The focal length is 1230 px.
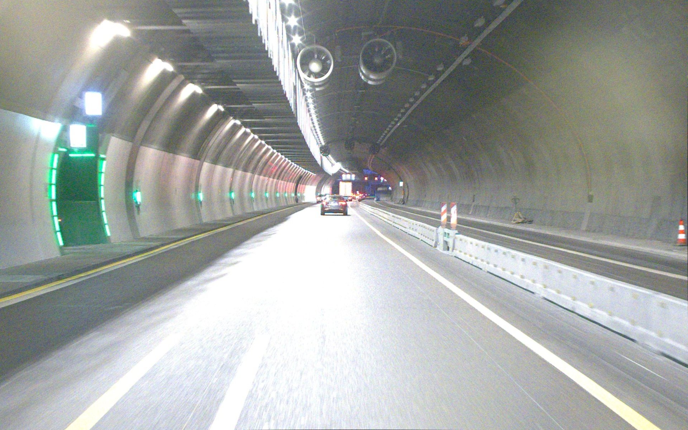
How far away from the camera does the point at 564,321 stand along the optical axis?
14495mm

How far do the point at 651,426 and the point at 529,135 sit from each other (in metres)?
54.9

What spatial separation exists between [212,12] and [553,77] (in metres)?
24.4

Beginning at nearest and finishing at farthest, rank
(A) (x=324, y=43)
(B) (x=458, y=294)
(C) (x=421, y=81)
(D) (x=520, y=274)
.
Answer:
(B) (x=458, y=294)
(D) (x=520, y=274)
(A) (x=324, y=43)
(C) (x=421, y=81)

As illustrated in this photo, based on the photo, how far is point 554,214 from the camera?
58714 millimetres

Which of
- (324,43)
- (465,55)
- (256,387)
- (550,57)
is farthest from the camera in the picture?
(465,55)

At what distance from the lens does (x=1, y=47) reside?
2030 cm

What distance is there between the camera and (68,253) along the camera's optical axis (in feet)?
90.0

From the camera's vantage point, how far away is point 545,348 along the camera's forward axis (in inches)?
473

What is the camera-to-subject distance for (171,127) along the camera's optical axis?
1675 inches

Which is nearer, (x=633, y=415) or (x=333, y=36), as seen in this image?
(x=633, y=415)

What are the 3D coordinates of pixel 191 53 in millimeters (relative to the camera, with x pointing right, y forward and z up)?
(-4418, 36027, 4584)

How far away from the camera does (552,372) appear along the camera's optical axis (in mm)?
10508

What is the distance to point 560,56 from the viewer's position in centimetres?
4309

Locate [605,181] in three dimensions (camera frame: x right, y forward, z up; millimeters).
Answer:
(10415, 48515, 1147)

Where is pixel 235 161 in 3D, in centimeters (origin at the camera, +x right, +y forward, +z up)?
(-610, 7072, 279)

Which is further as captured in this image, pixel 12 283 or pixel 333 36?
pixel 333 36

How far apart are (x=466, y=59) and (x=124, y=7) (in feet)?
102

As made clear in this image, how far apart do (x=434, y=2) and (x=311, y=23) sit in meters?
5.05

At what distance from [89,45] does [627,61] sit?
17981mm

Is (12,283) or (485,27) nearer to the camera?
(12,283)

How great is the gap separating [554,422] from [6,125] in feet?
54.9

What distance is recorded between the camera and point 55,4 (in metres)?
21.4
